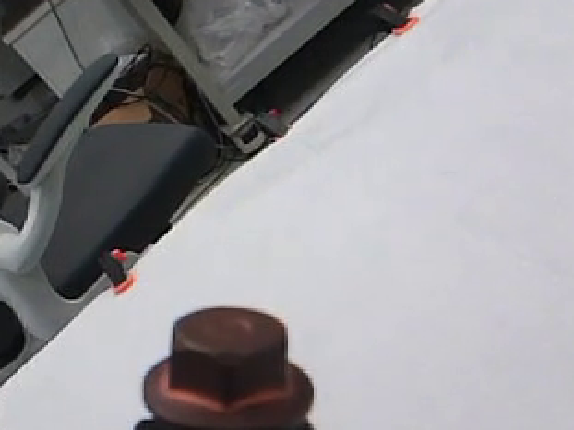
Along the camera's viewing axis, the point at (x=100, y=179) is 177 cm out.
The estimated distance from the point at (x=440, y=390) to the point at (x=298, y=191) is 24 cm.
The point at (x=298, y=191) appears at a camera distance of 63 cm.
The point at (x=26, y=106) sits 362 cm from the camera.
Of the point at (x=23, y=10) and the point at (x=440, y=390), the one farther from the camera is the point at (x=23, y=10).
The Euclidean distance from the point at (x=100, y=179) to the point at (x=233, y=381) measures 172 cm.
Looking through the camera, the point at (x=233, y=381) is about 10 cm away.
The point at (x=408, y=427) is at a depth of 41 cm.
